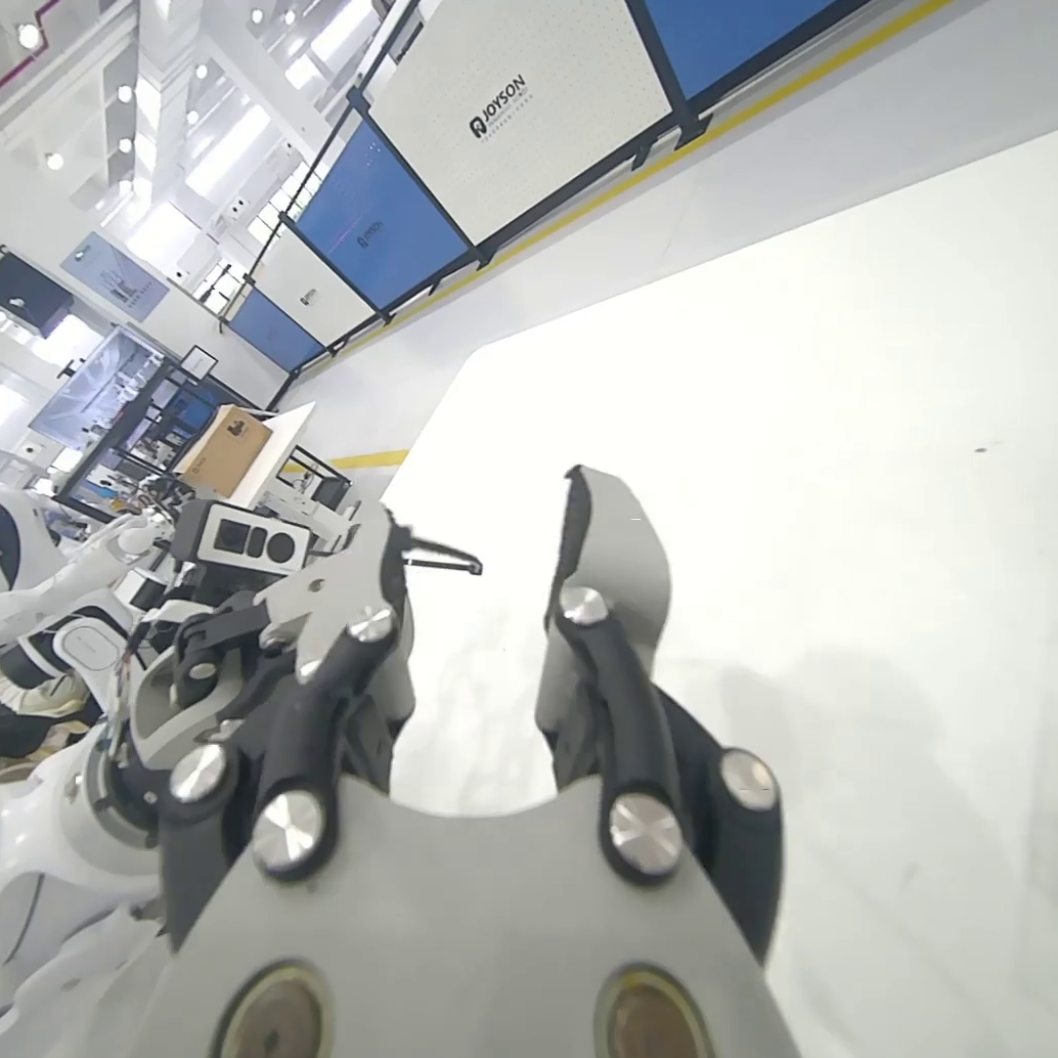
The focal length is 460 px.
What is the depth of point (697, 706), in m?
0.237
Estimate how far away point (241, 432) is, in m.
1.596
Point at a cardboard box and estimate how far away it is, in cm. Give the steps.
Position in the image: (233, 440)
Edge pixels: (197, 488), (250, 414)
Size in pixels = √((250 - 197)² + (488 - 414)²) = 91 px
Real size ≈ 31.0 cm
Distance from the camera = focal length × real size / size in pixels = 460 × 31.0 / 91 = 156.7 cm
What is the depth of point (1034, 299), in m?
0.226
